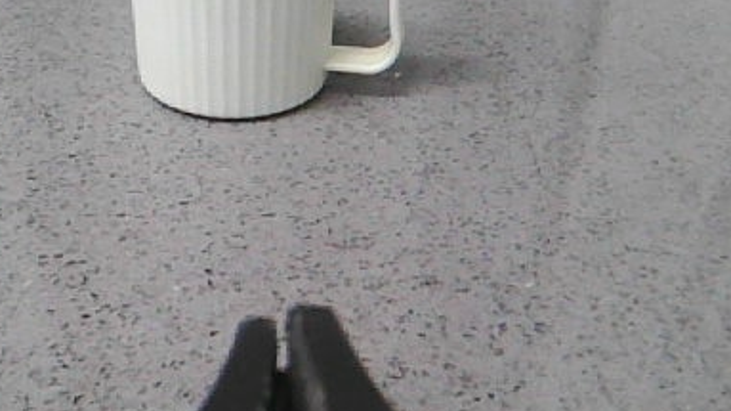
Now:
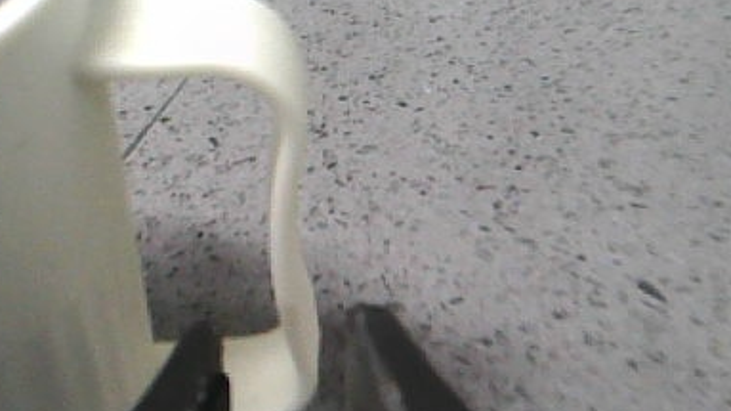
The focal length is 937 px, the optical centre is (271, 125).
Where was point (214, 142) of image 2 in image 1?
out of view
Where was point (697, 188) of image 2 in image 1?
out of view
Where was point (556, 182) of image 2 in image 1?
out of view
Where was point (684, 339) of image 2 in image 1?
out of view
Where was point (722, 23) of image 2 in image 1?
out of view
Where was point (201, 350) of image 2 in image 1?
on the gripper
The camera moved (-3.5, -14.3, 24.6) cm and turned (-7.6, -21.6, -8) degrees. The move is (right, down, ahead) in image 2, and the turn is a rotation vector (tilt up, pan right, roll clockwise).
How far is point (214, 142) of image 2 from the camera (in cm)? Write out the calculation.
Same point in image 1: out of view, so can't triangulate
Depth by eye ≈ 23.3 cm
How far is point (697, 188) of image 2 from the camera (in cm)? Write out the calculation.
Same point in image 1: out of view, so can't triangulate
Depth by eye ≈ 20.9 cm
